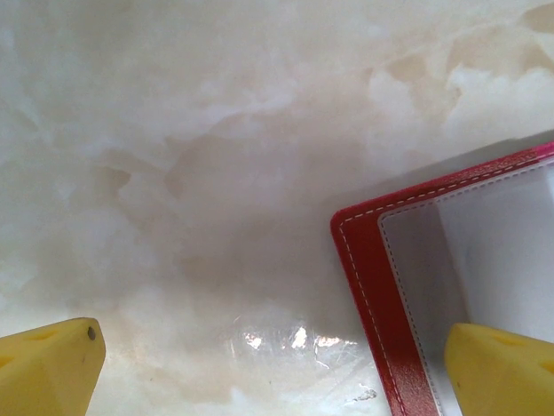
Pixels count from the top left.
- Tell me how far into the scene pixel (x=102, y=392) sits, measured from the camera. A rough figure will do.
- 13 centimeters
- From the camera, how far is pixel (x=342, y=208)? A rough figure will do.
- 11 centimeters
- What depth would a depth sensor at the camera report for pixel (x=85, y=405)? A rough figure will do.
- 9 centimeters
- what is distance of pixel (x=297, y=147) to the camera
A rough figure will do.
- 11 centimeters
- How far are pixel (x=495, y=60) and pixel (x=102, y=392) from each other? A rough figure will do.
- 17 centimeters
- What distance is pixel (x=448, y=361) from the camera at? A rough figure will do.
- 9 centimeters
